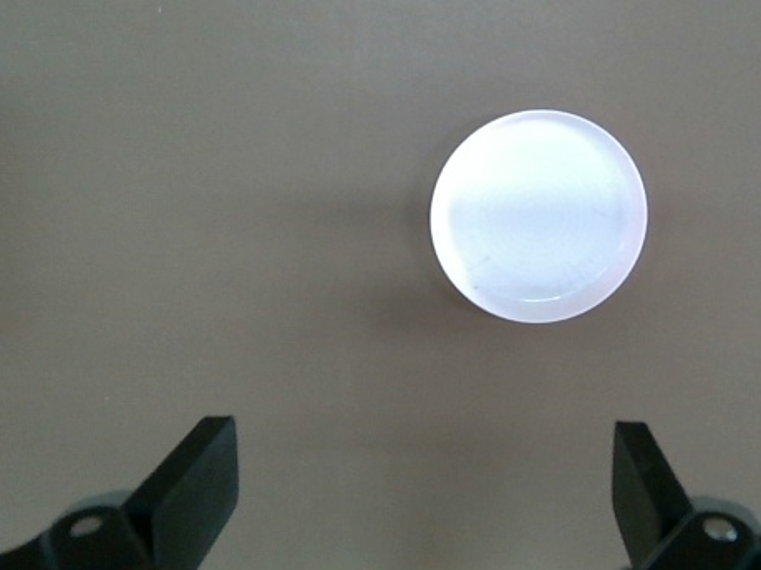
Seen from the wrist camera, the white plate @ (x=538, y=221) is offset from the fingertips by 7.0 cm right.
